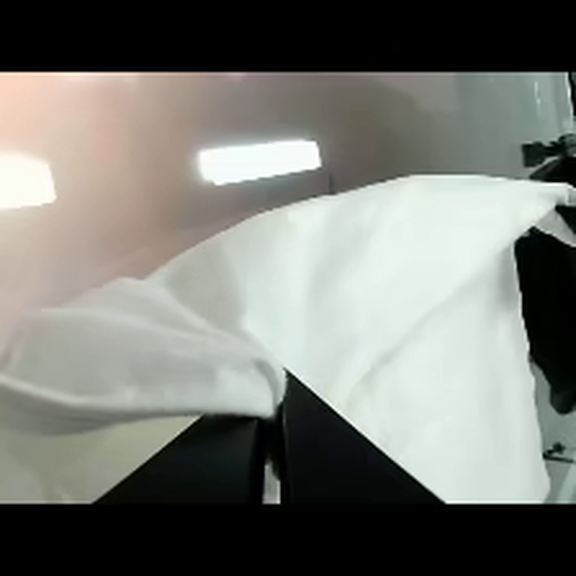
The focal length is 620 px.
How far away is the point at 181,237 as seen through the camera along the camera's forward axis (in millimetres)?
302

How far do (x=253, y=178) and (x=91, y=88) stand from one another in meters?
0.107

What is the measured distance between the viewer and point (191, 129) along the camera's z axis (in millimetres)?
321

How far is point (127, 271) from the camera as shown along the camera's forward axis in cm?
27.4

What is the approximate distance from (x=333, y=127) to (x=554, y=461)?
0.619 meters

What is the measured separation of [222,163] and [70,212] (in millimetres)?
102

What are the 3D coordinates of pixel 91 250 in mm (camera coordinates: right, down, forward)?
(-75, -20, 261)

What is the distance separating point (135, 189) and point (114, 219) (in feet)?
0.066

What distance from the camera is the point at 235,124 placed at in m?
0.348

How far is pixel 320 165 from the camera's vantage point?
0.406 metres

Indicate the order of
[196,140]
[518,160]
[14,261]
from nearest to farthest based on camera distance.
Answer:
1. [14,261]
2. [196,140]
3. [518,160]

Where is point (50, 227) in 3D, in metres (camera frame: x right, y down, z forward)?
(-0.087, -0.028, 0.247)

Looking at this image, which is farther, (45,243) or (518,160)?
(518,160)

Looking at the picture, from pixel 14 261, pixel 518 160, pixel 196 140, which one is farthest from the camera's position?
pixel 518 160

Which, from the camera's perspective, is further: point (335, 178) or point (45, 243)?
point (335, 178)

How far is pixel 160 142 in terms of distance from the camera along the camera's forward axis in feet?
0.997

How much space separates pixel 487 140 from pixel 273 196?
0.414 m

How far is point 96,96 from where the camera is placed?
0.273 meters

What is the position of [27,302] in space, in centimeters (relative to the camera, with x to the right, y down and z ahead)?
(-9.3, 0.2, 23.7)

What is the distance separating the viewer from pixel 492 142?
0.692m

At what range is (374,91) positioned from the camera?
47.3 centimetres

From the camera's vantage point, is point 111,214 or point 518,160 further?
point 518,160

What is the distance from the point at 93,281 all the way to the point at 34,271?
0.088ft
